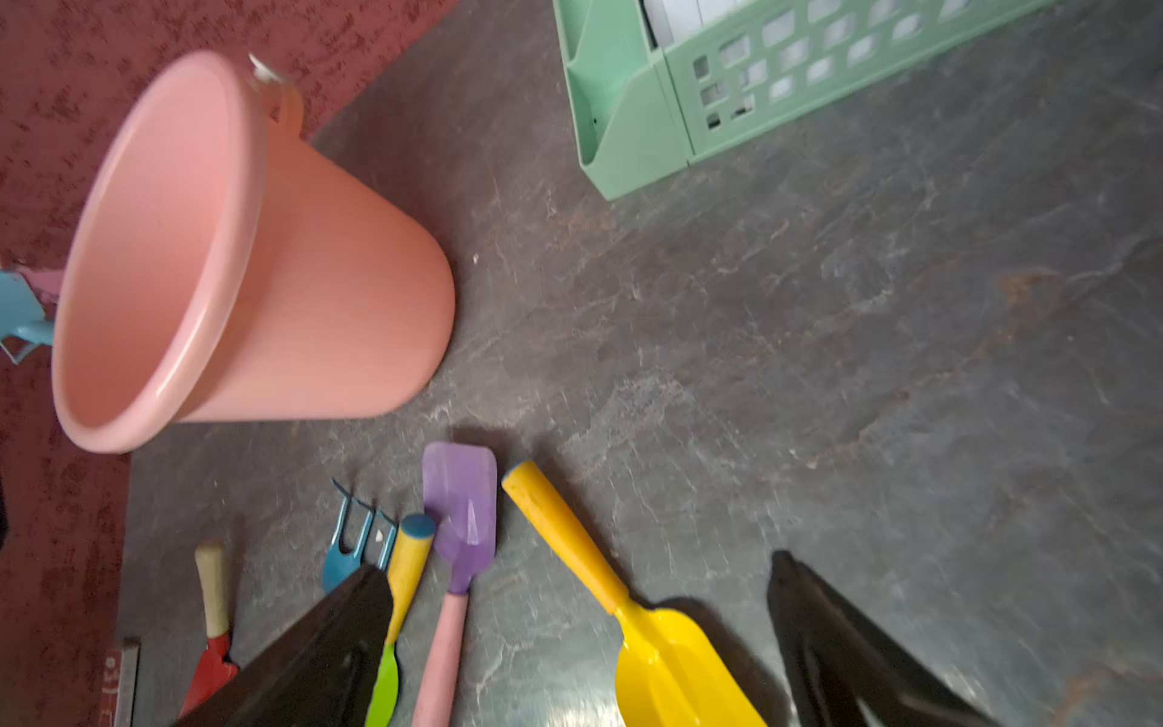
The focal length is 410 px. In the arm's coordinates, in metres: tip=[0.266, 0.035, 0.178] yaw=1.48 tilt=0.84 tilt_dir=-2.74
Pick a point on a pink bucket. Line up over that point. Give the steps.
Pink bucket: pixel (256, 296)
Going straight down, the gripper lands at: (710, 516)
Error right in the image ≈ -0.177 m
Error up in the image ≈ 0.100 m
Image right, in the arm's axes = (cos(yaw), sin(yaw)) = (cos(1.48), sin(1.48)) = (0.091, 0.996)
Image up, in the arm's axes = (-sin(yaw), cos(yaw)) = (-0.996, 0.091)
Move = error right × image right + error up × image up = -0.177 × (0.091, 0.996) + 0.100 × (-0.996, 0.091) = (-0.116, -0.167) m
New position = tip + move = (0.266, 0.035) + (-0.116, -0.167) = (0.150, -0.132) m
Length of the move = √((-0.116)² + (-0.167)²) = 0.203 m
Lined up already (within 0.02 m)? 0.203 ≥ 0.02, so no
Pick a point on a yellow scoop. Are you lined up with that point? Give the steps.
Yellow scoop: pixel (676, 687)
Going straight down, the gripper lands at: (710, 516)
Error right in the image ≈ -0.025 m
Error up in the image ≈ -0.088 m
Image right, in the arm's axes = (cos(yaw), sin(yaw)) = (cos(1.48), sin(1.48)) = (0.091, 0.996)
Image up, in the arm's axes = (-sin(yaw), cos(yaw)) = (-0.996, 0.091)
Move = error right × image right + error up × image up = -0.025 × (0.091, 0.996) + (-0.088) × (-0.996, 0.091) = (0.085, -0.033) m
New position = tip + move = (0.266, 0.035) + (0.085, -0.033) = (0.351, 0.002) m
Length of the move = √(0.085² + (-0.033)²) = 0.091 m
Lined up (within 0.02 m)? 0.091 ≥ 0.02, so no
